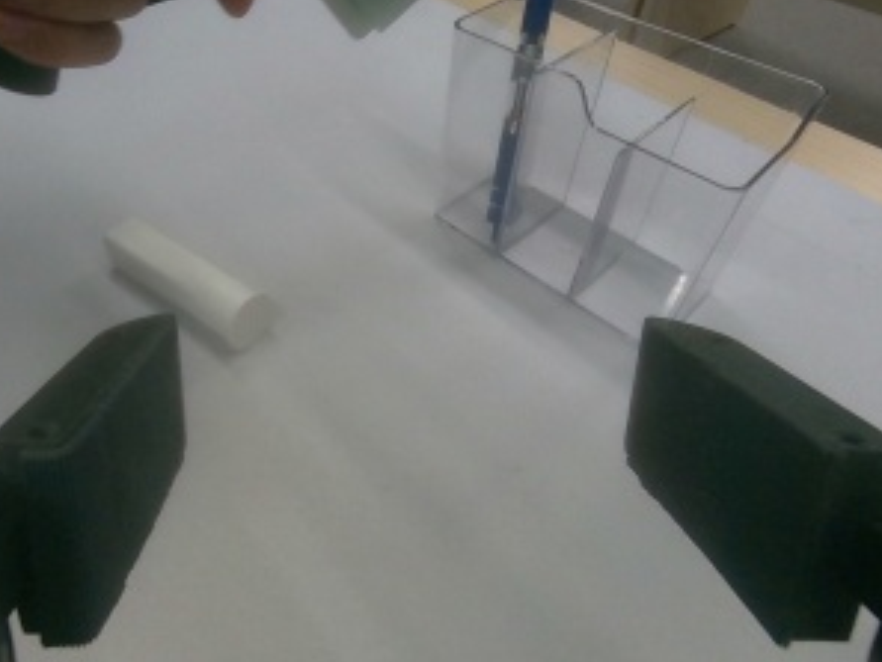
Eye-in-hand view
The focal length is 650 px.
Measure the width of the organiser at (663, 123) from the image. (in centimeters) 12.8 centimeters
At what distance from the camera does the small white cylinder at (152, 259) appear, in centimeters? 28.7 centimeters
